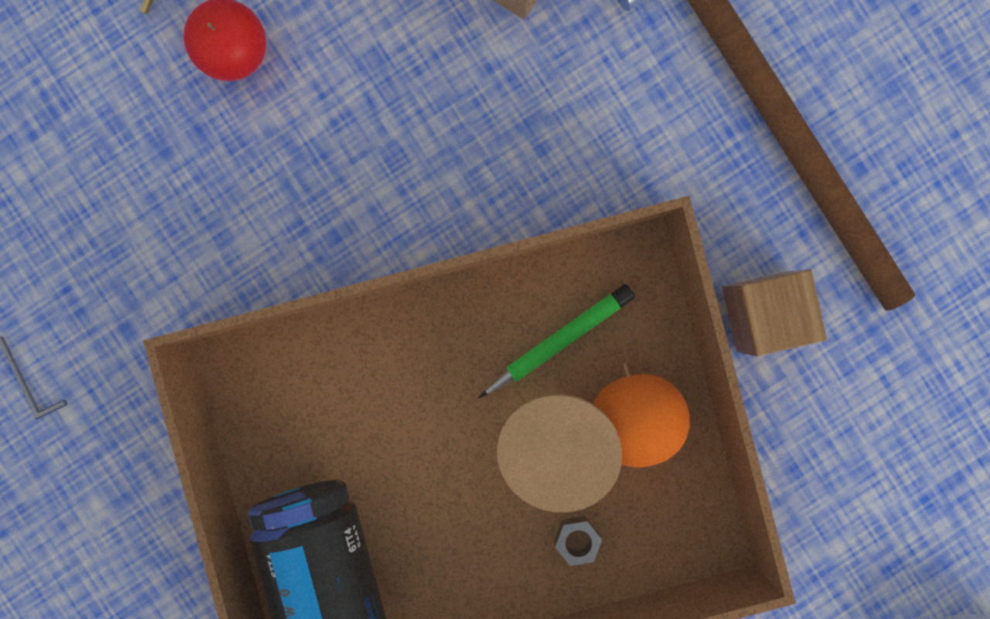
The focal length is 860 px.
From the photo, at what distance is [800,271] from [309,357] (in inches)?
15.05

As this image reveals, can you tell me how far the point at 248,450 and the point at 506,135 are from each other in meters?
0.323

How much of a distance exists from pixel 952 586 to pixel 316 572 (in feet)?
1.638

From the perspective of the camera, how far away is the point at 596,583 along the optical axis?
681mm

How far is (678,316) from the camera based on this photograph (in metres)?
0.677

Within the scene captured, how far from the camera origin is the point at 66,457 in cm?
68.2

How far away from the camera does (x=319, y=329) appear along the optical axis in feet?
2.222

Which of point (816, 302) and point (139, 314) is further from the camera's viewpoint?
point (139, 314)

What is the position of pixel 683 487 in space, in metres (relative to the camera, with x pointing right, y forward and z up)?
(0.150, 0.679, -0.142)

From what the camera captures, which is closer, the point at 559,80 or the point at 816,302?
the point at 816,302

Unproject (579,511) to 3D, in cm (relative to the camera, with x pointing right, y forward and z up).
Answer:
(6.7, 68.0, -16.0)

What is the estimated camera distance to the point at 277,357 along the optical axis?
678mm

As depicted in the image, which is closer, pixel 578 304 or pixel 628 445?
pixel 628 445

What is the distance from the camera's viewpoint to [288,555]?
1.969 feet

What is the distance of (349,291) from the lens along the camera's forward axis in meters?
0.605

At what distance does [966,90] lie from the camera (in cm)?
67.7

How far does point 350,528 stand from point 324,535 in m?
0.024
